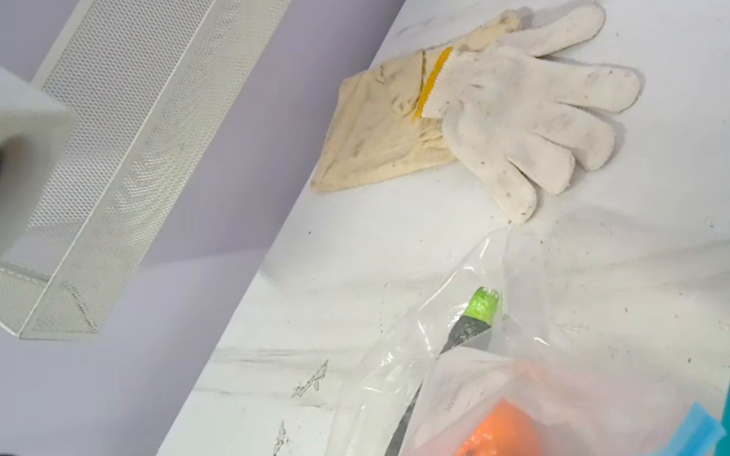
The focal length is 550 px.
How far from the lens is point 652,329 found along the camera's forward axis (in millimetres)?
292

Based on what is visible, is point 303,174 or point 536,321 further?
point 303,174

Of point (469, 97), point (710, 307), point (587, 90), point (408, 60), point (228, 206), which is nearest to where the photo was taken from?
point (710, 307)

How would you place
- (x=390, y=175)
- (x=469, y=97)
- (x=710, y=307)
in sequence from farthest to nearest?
(x=390, y=175), (x=469, y=97), (x=710, y=307)

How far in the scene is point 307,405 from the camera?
1.619 ft

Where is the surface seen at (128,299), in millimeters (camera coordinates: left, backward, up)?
(227, -630, -72)

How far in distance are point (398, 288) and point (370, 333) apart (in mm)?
43

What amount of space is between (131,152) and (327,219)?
0.188 meters

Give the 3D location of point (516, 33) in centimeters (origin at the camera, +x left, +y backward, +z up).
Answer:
(-13.2, -47.5, 15.6)

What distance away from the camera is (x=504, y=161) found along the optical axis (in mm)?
428

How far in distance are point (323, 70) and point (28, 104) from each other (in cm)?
59.3

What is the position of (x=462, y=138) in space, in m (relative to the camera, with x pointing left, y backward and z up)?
(-0.083, -0.458, 0.069)

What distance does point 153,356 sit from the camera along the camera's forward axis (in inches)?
25.64

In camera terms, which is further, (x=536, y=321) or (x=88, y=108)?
(x=88, y=108)

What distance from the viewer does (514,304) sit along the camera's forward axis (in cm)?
37.4

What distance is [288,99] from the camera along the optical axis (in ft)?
2.166

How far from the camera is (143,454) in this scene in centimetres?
67.1

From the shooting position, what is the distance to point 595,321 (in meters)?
0.321

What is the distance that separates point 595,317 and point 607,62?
193 mm

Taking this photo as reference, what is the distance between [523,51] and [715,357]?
0.288 m

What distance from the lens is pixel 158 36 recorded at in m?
0.568

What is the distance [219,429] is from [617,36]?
0.494 meters

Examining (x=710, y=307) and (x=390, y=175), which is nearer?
(x=710, y=307)
